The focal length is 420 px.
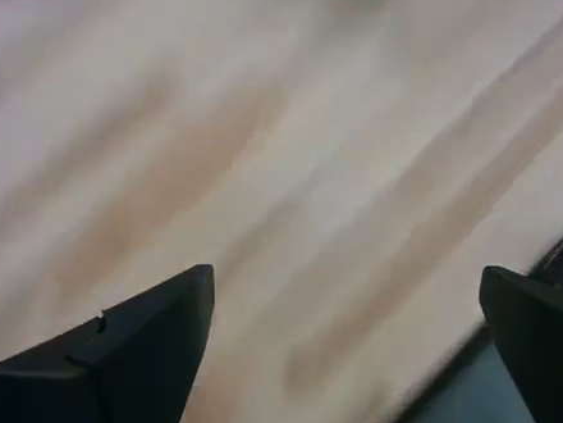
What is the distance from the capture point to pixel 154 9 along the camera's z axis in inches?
11.99

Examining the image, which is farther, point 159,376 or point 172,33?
point 172,33

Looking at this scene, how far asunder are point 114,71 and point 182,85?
0.047 metres

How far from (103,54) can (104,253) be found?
0.464ft

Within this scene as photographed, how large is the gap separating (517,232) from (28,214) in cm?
39.0

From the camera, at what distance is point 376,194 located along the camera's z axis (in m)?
0.334

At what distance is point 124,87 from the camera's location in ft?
0.999

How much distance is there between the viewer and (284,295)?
327 millimetres

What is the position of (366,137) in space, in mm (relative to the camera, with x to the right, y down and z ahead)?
(69, -59, 331)

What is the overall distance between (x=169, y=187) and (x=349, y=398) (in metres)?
0.222

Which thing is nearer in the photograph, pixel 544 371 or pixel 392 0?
pixel 544 371

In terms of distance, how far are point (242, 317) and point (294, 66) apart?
198 mm

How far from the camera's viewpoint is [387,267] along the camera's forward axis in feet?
1.108

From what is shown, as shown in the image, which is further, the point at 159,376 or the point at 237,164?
the point at 237,164

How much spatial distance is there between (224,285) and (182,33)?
0.189m

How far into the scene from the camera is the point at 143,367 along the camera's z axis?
73 mm

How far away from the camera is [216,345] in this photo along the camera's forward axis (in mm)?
322

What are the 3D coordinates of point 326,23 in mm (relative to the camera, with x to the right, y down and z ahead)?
(36, -147, 322)

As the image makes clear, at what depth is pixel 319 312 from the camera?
0.332 m

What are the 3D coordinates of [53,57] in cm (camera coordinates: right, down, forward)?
(-15.8, -10.7, 29.7)

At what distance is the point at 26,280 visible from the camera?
0.303 meters
